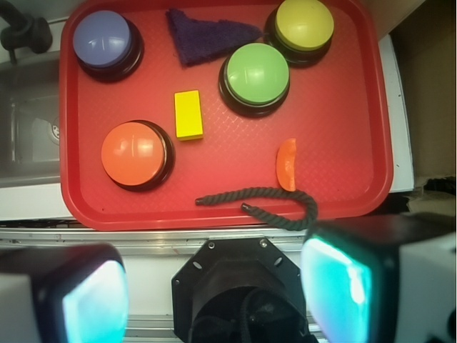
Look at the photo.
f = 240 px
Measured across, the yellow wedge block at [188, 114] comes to 3.1 centimetres.
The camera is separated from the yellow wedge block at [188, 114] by 27.4 centimetres.
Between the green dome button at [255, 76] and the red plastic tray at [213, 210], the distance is 15.8 centimetres.
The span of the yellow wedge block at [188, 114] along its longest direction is 5.9 centimetres.
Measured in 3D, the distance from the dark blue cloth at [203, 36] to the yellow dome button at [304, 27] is 11.7 centimetres.
